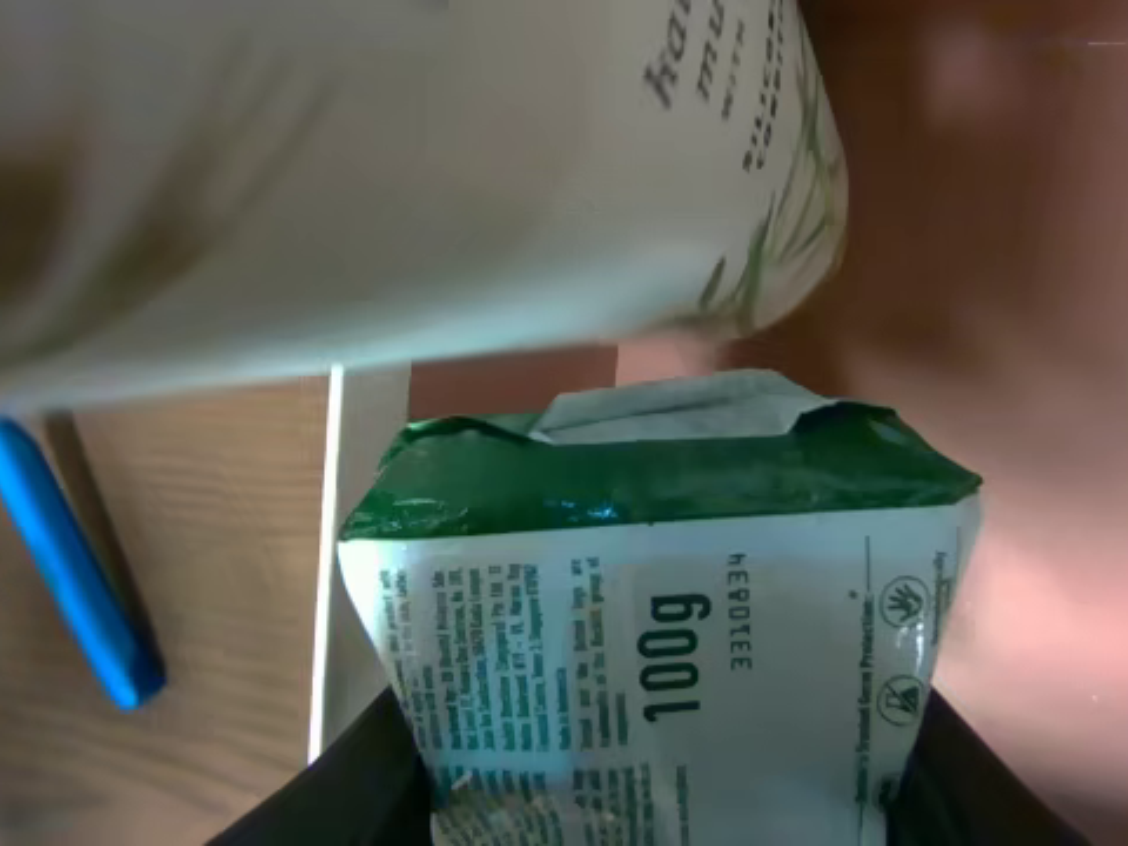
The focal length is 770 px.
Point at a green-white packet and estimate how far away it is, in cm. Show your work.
Location: (652, 562)
Endpoints: (358, 608), (945, 608)
Size in pixels = 945 − 358 = 587 px
Real size ≈ 5.0 cm
Distance from the camera = focal length × real size / size in pixels = 770 × 5.0 / 587 = 6.6 cm
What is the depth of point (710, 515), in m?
0.063
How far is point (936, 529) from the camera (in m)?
0.063
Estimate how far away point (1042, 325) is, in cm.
14.8
